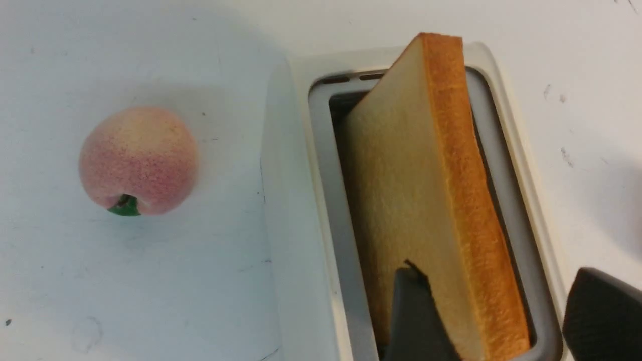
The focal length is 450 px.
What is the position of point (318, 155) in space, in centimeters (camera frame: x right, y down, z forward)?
(-0.2, -1.3, 19.1)

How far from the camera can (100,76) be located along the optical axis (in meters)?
0.360

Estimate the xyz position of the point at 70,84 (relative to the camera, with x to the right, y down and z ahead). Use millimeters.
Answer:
(-196, -78, 352)

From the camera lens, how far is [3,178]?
12.68 inches

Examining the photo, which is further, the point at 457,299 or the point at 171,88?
the point at 171,88

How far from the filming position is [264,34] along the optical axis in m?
0.404

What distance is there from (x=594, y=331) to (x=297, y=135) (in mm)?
128

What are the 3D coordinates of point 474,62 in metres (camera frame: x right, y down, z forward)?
(0.070, -0.058, 0.213)

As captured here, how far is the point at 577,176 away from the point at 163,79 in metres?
0.388

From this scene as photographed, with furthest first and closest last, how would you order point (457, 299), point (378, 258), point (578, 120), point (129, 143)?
point (578, 120) > point (129, 143) > point (378, 258) > point (457, 299)

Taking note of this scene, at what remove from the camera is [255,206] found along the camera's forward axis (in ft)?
1.149

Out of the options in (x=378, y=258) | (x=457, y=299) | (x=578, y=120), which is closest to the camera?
(x=457, y=299)

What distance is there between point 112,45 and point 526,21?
16.18 inches

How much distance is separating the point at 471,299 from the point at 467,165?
40mm

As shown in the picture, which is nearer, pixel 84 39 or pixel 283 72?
pixel 283 72

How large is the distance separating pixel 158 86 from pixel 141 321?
183 millimetres

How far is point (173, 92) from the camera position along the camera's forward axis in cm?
36.9

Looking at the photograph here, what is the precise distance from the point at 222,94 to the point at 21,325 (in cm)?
21.8

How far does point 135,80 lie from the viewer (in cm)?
36.6

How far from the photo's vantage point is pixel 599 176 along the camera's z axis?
0.443 m

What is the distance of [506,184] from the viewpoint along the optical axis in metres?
0.204

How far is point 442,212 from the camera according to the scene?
0.140 meters

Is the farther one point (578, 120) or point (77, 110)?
point (578, 120)
